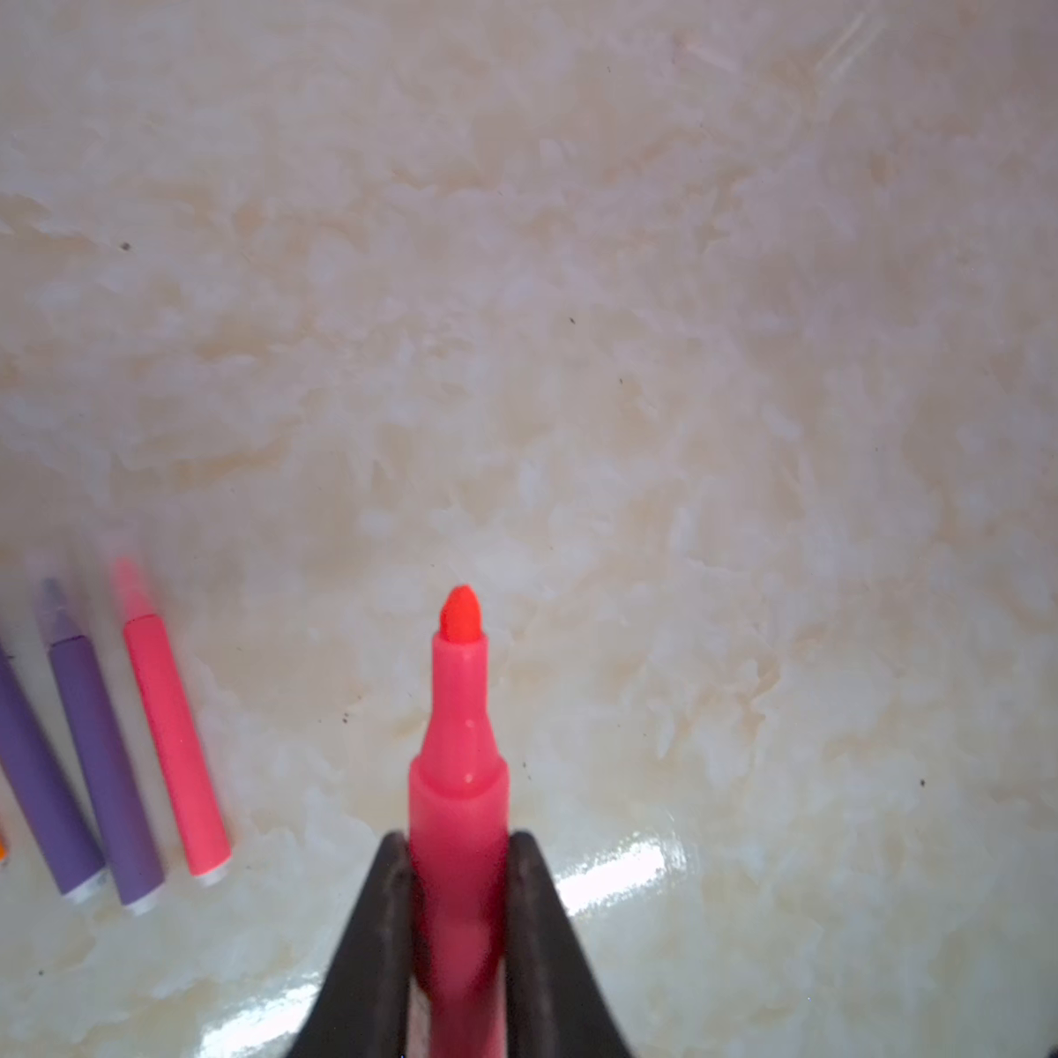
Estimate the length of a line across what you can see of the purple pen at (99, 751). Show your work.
Physical size ≈ 13.5 cm
Opposite edges: (40, 554), (148, 909)
Size in pixels = √((148 − 40)² + (909 − 554)²) = 371 px
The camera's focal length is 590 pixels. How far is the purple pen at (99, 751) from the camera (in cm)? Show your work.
Distance = focal length × physical size / size in pixels = 590 × 13.5 / 371 = 21.5 cm
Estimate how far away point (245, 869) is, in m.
0.237
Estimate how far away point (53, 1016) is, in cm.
21.6
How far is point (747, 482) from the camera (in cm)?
31.7
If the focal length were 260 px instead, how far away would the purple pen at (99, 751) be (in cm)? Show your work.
Distance = focal length × physical size / size in pixels = 260 × 13.5 / 371 = 9.5 cm
